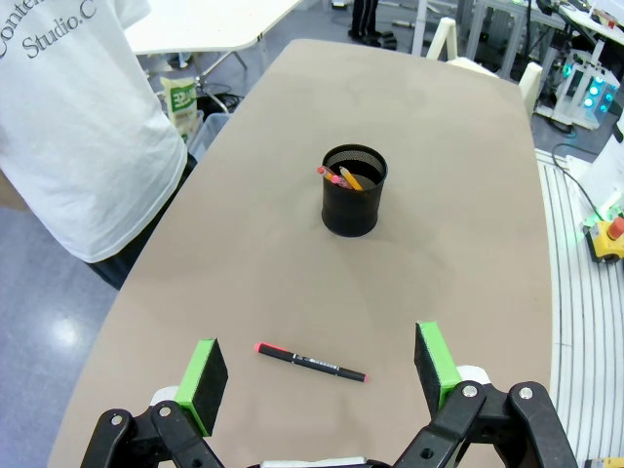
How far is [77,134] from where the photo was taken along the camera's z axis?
1.488 feet

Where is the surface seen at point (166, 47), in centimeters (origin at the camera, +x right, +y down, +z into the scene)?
(-43.3, -57.0, 87.2)

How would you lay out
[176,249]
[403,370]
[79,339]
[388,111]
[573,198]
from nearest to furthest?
[403,370]
[176,249]
[388,111]
[573,198]
[79,339]

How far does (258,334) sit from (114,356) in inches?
8.01

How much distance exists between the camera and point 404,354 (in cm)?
40.4

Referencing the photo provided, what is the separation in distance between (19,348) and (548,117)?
12.003ft

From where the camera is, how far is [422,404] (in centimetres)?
37.0

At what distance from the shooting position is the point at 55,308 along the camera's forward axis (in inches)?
57.25

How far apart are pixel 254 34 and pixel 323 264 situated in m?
0.744

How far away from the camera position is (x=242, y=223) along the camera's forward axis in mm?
514

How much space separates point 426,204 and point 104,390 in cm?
53.5

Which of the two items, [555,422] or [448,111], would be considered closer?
[555,422]

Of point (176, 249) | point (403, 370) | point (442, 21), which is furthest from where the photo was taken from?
point (442, 21)

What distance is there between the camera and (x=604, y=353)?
0.498 m

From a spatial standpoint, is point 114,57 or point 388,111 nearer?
point 114,57

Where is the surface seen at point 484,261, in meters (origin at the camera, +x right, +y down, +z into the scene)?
(0.245, 0.030, 0.468)

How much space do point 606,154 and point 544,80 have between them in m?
1.961

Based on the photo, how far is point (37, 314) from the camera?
4.706ft

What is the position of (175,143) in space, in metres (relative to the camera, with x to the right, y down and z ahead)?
(-0.290, -0.203, 0.684)

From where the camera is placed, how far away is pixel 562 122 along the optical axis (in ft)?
6.791

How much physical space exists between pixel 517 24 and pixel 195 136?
2.151 m

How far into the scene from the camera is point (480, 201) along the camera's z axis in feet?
1.730

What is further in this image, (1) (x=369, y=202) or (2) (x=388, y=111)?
(2) (x=388, y=111)
